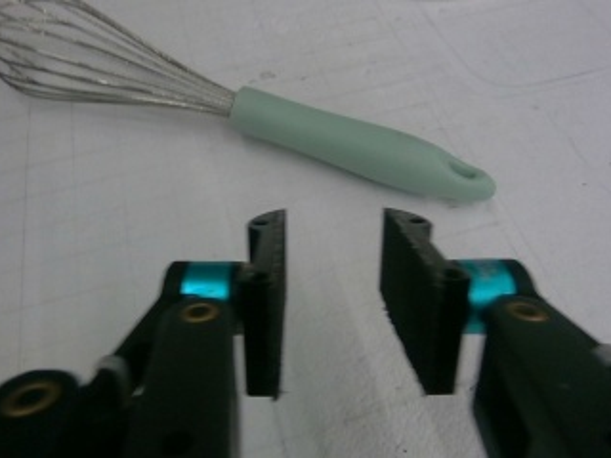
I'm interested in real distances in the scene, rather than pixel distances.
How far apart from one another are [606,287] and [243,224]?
0.159 metres

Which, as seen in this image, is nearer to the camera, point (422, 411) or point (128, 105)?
point (422, 411)

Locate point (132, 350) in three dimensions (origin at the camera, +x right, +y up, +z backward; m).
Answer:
(-0.027, -0.019, -0.063)

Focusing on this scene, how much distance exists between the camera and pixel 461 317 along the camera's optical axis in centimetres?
7.6

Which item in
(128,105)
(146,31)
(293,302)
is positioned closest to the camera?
(293,302)

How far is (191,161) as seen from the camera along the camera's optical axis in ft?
0.692

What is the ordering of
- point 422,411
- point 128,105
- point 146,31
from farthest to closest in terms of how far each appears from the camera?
point 146,31 → point 128,105 → point 422,411

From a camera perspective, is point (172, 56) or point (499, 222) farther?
point (172, 56)

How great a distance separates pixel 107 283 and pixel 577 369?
0.173 m

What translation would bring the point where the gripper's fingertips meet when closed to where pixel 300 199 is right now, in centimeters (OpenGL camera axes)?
(-0.7, 2.1, -8.7)

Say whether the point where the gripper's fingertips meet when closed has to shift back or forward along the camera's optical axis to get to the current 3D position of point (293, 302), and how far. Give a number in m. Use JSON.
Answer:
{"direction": "forward", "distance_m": 0.062}

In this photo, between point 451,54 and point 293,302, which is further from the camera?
point 451,54

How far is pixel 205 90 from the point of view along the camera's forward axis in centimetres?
23.2

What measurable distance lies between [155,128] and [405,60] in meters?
0.149

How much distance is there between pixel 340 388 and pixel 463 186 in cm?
10.1

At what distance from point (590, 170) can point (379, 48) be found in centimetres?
13.3

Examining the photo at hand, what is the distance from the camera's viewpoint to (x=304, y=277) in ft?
0.593

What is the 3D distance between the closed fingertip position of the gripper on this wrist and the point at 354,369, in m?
0.070

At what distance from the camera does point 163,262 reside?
0.184 m

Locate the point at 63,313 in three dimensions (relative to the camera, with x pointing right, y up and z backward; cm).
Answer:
(-10.2, -3.6, -17.2)

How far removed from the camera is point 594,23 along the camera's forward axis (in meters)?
0.262

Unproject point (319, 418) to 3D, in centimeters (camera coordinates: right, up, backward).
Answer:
(0.5, -7.0, -15.3)

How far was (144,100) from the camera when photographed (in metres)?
0.231

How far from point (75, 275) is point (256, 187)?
0.299 feet

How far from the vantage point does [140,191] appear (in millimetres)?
202

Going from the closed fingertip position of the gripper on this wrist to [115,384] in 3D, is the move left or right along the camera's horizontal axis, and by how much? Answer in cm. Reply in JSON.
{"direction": "left", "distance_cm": 3.1}

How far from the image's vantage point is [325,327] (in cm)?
17.0
